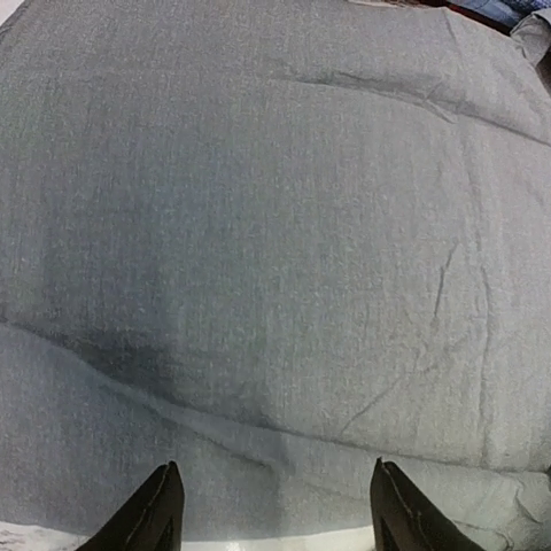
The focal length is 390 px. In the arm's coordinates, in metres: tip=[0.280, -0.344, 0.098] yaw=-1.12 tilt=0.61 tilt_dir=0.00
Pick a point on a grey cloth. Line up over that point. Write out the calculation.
Grey cloth: pixel (268, 246)
Spot straight below the gripper: (225, 417)
Gap right in the image ≈ 0.023 m
Gap up in the image ≈ 0.082 m
Image right, in the arm's axes = (cos(yaw), sin(yaw)) = (cos(-1.12), sin(-1.12)) = (0.436, -0.900)
Image up, in the arm's axes = (-sin(yaw), cos(yaw)) = (0.900, 0.436)
Move = gap right × image right + gap up × image up = 0.023 × (0.436, -0.900) + 0.082 × (0.900, 0.436) = (0.084, 0.015) m
Goal = tip + move = (0.280, -0.344) + (0.084, 0.015) = (0.364, -0.329) m
Distance to move = √(0.084² + 0.015²) = 0.085 m
Already lined up (within 0.02 m)? 0.085 ≥ 0.02, so no
